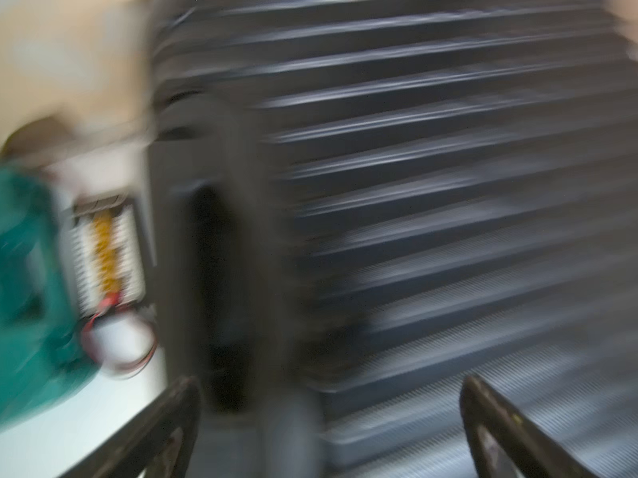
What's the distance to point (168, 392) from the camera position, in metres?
0.084 m

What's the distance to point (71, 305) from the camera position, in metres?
0.295 m

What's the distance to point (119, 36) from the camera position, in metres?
0.294 m

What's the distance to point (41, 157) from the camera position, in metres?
0.353 m

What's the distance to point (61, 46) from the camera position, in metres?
0.283 m

